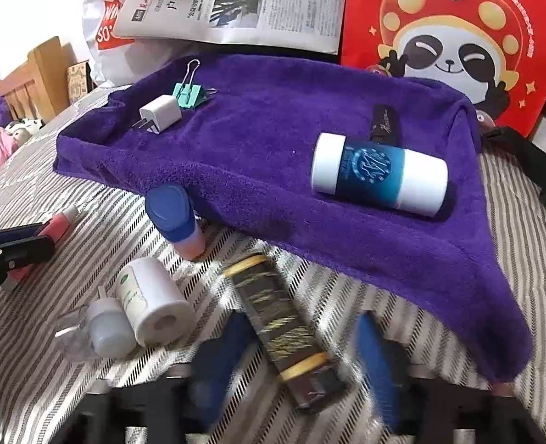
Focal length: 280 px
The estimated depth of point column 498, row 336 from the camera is 8.7 cm.
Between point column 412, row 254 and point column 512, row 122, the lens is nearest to point column 412, row 254.
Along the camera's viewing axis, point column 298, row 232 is 12.7 cm out.
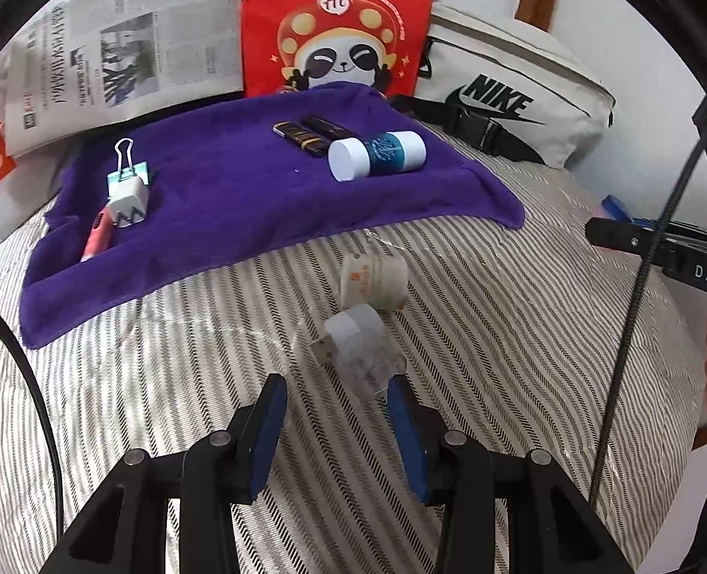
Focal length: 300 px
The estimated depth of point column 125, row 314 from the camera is 13.6 cm.
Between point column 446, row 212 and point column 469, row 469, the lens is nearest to point column 469, row 469.
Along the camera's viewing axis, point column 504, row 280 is 18.8 cm out.
